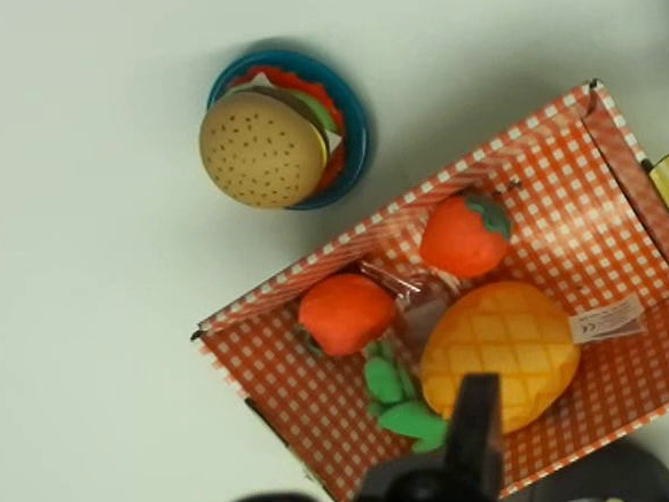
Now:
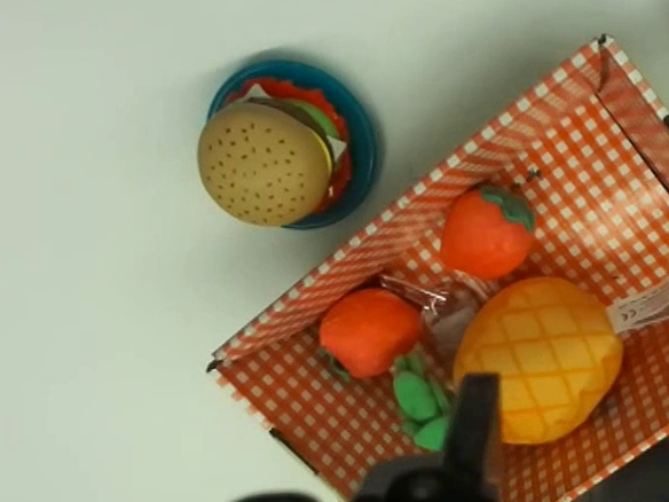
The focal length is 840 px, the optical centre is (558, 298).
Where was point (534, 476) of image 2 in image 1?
hidden
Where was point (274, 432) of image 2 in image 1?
[249, 401]
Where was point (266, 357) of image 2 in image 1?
[247, 329]
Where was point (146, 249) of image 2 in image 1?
[135, 209]
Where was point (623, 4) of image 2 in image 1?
[616, 39]
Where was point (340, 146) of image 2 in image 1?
[336, 139]
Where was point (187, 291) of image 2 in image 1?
[171, 253]
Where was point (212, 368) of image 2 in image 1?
[196, 337]
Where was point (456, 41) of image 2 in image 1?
[456, 52]
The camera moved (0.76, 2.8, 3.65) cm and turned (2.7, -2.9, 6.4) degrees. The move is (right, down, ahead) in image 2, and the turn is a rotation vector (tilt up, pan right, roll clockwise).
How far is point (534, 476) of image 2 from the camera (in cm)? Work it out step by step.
Match in image 1: hidden, so can't triangulate
Depth ≈ 44.5 cm
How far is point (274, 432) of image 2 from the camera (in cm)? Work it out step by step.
Match in image 1: (249, 401)
Lens distortion: small
Without the rotation = (249, 401) rotated by (-2.7, 2.9, -6.4) degrees = (310, 471)
Parallax in y = 471 − 432 = 39 px
Pixels from centre = 471 − 298 = 173 px
Depth = (focal length × move down − pixels from centre × move ahead) ÷ parallax = (840 × 2.8 − 173 × 3.65) ÷ 39 = (2352 − 631.45) ÷ 39 = 1720.55 ÷ 39 = 44.1 cm
